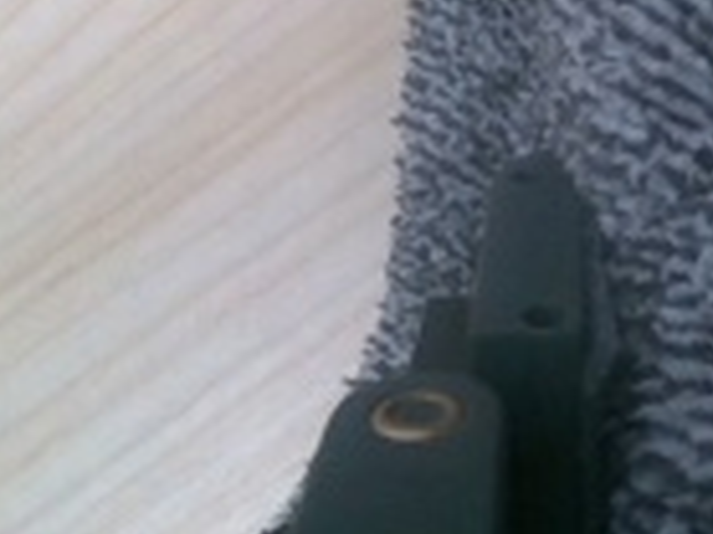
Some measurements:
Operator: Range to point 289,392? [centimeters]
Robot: 14.7
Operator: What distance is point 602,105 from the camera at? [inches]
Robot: 3.5
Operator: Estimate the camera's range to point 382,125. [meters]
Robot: 0.151
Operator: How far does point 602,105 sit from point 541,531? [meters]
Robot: 0.035
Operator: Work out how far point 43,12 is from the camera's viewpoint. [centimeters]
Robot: 17.6
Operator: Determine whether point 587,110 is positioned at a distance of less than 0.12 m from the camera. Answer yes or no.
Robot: Yes
